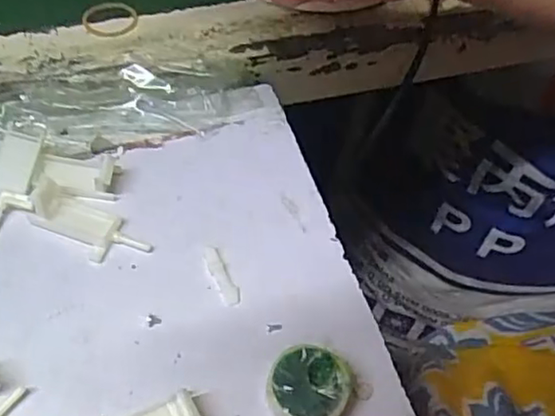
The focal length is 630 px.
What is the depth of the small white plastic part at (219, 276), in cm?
29.4
